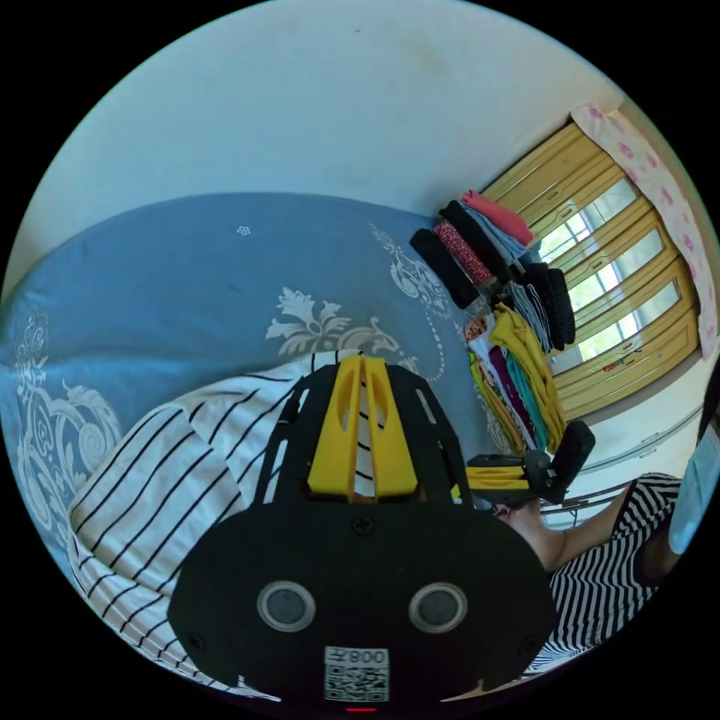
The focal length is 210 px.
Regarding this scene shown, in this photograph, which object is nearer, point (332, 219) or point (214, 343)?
point (214, 343)

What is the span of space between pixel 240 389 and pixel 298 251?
352 millimetres

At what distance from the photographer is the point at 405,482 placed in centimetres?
6.4

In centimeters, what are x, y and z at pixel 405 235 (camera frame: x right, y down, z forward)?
(19.3, -61.3, 84.7)

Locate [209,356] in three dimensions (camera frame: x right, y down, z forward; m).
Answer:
(-0.215, -0.017, 0.249)

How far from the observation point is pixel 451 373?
0.59m

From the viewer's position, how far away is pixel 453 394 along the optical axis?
0.56 meters

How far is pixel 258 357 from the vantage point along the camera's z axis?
301 millimetres

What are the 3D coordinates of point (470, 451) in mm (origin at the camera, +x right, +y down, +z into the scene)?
(293, 225, 509)

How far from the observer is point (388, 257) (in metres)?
0.66

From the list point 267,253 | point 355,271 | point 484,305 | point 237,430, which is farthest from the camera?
point 484,305

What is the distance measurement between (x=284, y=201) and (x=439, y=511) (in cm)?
73.2

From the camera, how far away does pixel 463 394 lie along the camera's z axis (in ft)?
1.94

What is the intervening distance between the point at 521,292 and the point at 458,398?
1045 millimetres

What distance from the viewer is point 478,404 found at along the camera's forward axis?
618 millimetres

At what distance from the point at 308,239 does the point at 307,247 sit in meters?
0.04

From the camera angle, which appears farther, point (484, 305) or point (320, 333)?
point (484, 305)

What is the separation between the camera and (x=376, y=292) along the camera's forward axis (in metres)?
0.54

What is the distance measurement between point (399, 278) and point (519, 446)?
68.5 cm

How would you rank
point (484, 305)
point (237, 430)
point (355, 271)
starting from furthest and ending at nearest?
point (484, 305), point (355, 271), point (237, 430)

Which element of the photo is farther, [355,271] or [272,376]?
[355,271]

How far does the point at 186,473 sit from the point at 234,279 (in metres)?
0.32

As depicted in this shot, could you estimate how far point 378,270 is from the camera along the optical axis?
58.9 centimetres
